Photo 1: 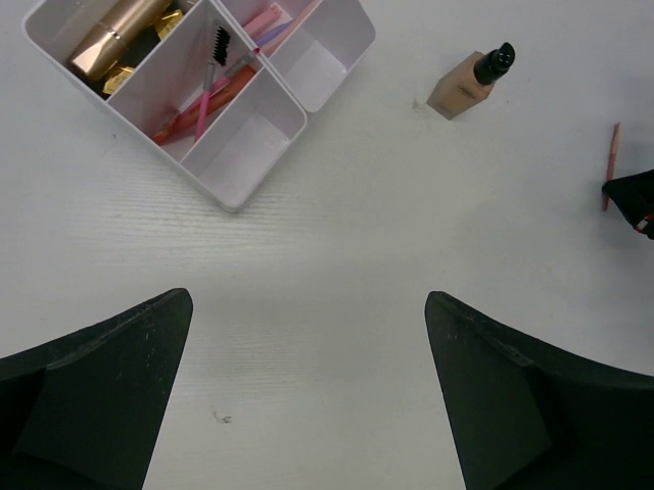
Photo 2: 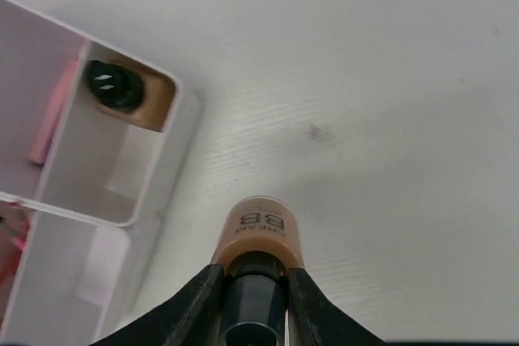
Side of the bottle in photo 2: left.
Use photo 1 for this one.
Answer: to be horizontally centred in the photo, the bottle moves left.
